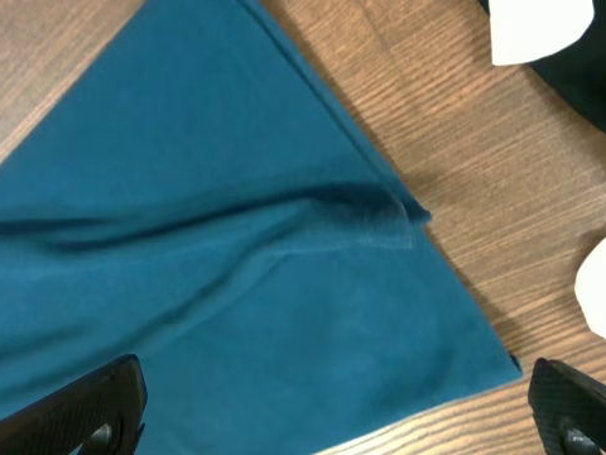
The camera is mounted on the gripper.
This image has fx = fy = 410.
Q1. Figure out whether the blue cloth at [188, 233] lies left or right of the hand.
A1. Pretty sure it's left.

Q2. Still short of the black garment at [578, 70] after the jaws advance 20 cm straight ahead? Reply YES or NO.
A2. NO

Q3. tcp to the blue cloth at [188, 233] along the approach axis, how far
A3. Looks like 6.8 in.

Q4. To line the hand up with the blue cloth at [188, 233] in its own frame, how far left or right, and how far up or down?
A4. Move the gripper 4.1 in left and 1.8 in down.

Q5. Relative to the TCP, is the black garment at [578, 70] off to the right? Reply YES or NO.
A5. YES

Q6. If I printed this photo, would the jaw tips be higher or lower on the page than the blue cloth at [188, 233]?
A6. The jaw tips are lower in the photo.

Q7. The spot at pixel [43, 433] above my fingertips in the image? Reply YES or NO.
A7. NO.

